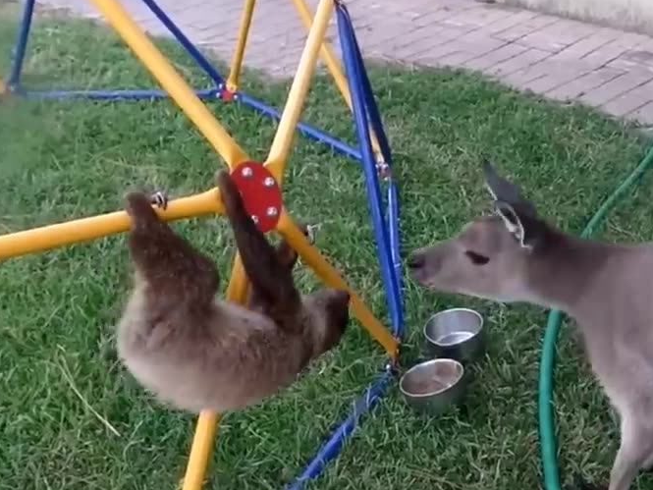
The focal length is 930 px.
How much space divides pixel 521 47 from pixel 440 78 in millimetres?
959

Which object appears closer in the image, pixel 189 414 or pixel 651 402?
pixel 651 402

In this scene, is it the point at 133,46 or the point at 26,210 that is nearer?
the point at 133,46

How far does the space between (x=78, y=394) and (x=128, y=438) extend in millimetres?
294

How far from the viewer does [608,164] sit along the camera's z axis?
4551mm

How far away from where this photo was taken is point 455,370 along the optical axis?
3244 millimetres

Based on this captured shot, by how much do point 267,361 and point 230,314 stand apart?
151 mm

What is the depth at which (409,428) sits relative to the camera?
310 cm

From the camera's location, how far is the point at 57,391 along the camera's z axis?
3.39 m

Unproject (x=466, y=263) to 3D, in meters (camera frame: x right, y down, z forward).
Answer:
(0.45, 0.06, 2.97)

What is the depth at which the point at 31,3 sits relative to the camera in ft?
14.5

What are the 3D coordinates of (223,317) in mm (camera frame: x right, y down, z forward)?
(-249, 177, 2283)

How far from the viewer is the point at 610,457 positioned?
2.94m

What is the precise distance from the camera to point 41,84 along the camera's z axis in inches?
185

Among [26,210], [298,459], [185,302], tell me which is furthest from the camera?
[26,210]

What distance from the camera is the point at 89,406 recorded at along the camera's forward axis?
332 centimetres

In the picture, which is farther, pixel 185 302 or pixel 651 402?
pixel 651 402

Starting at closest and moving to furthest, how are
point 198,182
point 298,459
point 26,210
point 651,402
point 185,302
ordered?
point 185,302
point 651,402
point 298,459
point 26,210
point 198,182

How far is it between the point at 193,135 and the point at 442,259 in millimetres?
2514

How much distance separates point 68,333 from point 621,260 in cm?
211

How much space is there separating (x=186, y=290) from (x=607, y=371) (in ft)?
4.23

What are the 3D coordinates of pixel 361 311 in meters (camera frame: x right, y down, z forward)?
(0.12, 0.22, 3.09)

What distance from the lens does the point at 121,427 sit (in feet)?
10.7
